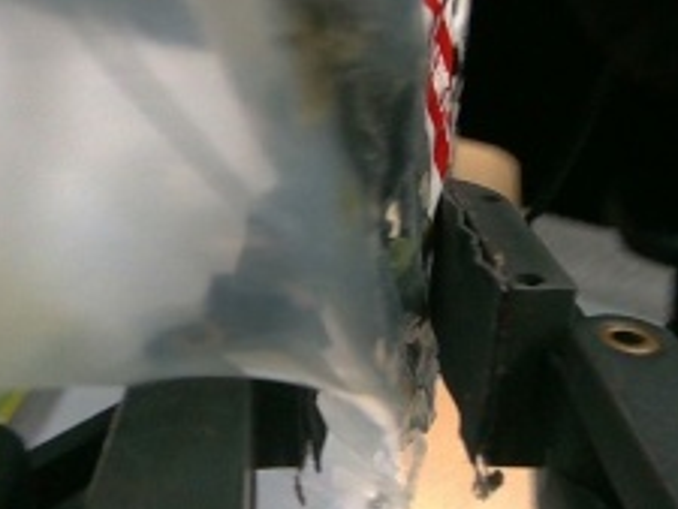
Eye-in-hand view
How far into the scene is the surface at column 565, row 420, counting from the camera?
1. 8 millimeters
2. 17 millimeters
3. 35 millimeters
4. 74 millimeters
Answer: 4. 74 millimeters
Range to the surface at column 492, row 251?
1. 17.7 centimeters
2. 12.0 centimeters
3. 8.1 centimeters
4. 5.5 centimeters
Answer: 3. 8.1 centimeters
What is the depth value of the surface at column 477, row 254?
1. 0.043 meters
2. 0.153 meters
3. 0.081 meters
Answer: 3. 0.081 meters
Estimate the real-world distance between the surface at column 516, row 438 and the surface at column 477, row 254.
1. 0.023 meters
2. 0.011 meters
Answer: 1. 0.023 meters
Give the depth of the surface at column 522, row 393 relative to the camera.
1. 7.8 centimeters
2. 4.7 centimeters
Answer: 1. 7.8 centimeters
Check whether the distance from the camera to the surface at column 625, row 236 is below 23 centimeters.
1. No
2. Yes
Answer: 1. No
